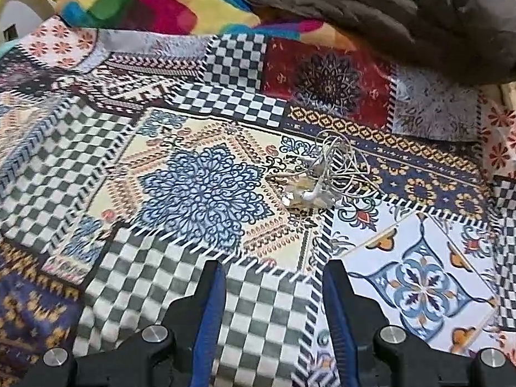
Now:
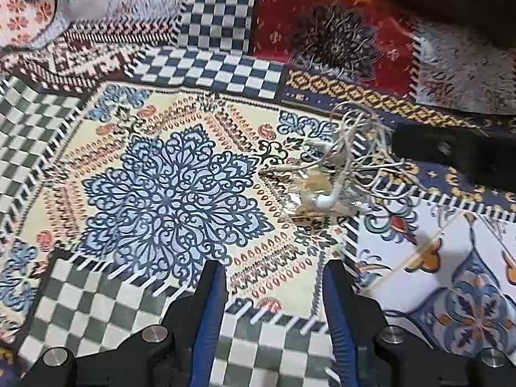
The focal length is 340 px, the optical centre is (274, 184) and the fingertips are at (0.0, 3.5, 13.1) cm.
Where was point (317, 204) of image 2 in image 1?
[304, 199]
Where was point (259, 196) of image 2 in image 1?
[265, 193]
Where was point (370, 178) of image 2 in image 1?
[344, 184]
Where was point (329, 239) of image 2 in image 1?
[311, 223]
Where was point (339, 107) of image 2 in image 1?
[324, 134]
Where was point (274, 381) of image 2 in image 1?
[269, 311]
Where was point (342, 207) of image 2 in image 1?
[322, 203]
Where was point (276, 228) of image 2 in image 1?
[276, 214]
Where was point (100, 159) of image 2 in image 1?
[151, 163]
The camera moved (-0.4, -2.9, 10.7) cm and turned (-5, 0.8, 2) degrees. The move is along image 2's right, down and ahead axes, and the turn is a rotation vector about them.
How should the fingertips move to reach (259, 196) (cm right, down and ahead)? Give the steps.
In image 1: (265, 193)
Lens distortion: small
Without the rotation = (265, 193) rotated by (5, -0.8, -2) degrees = (260, 164)
Disparity in y = 164 - 196 = -32 px
Pixels from centre = 164 - 184 = -20 px
Depth = (focal length · move down - pixels from centre · move ahead) / disparity = (340 · (-2.9) - (-20) · 10.7) / (-32) = (-986 - (-214)) / (-32) = -772 / (-32) = 24.1 cm
Right of the camera = (x - centre x) · depth / focal length = (259 - 274) · 24.1 / 340 = -1.1 cm
Down from the camera = (y - centre y) · depth / focal length = (196 - 184) · 24.1 / 340 = 0.9 cm
Offset = (right, down, depth) - fingertips = (-1.1, 0.9, 24.1) - (0.0, 3.5, 13.1) = (-1.1, -2.6, 11.0) cm
Between the fingers? no
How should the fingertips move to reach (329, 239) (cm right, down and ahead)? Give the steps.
In image 1: (311, 223)
Lens distortion: small
Without the rotation = (311, 223) rotated by (5, -0.8, -2) degrees = (307, 192)
Disparity in y = 192 - 239 = -47 px
Pixels from centre = 192 - 184 = 8 px
Depth = (focal length · move down - pixels from centre · move ahead) / disparity = (340 · (-2.9) - 8 · 10.7) / (-47) = (-986 - 85.6) / (-47) = -1071.6 / (-47) = 22.8 cm
Right of the camera = (x - centre x) · depth / focal length = (329 - 274) · 22.8 / 340 = 3.7 cm
Down from the camera = (y - centre y) · depth / focal length = (239 - 184) · 22.8 / 340 = 3.7 cm
Offset = (right, down, depth) - fingertips = (3.7, 3.7, 22.8) - (0.0, 3.5, 13.1) = (3.7, 0.2, 9.7) cm
Between the fingers? no
